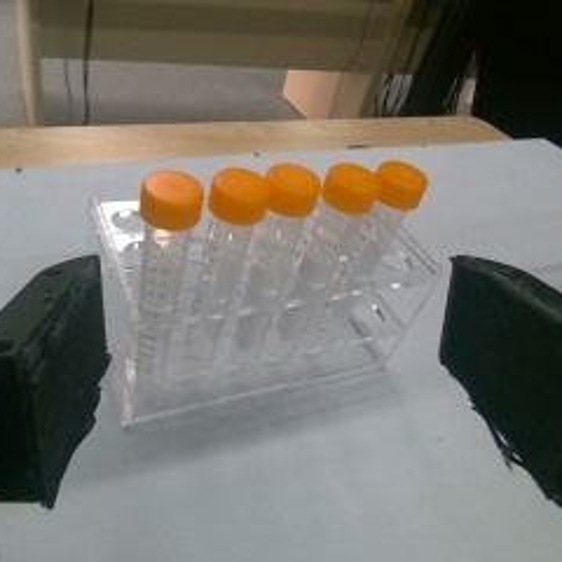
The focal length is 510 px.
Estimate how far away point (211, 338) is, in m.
0.226
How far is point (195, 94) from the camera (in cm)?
224.2
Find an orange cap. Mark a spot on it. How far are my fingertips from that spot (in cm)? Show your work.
Where the fingertips would meet: pixel (267, 290), depth ~ 11.2 cm
Orange cap: pixel (172, 195), depth ~ 16.6 cm
Ahead = object depth - fingertip depth = 16.6 - 11.2 = 5.4 cm
Right of the fingertips ~ -2.6 cm
Down from the fingertips ~ -3.0 cm
Straight-line distance = sqrt(ahead**2 + right**2 + down**2) = sqrt(5.4**2 + (-2.6)**2 + (-3.0)**2) = 6.7 cm
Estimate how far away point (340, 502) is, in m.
0.225
